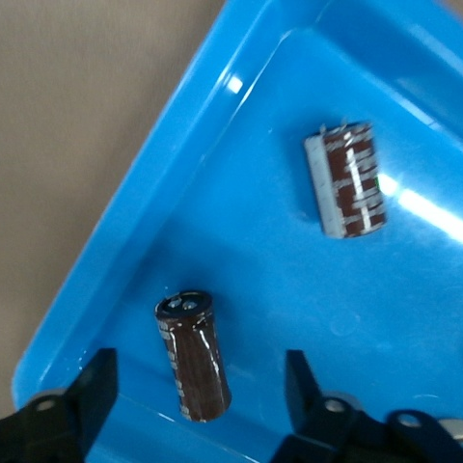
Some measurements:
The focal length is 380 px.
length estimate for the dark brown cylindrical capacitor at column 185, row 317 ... 6.6 centimetres
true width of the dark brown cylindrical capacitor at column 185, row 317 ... 2.4 centimetres
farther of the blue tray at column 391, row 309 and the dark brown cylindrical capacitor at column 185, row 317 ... The blue tray
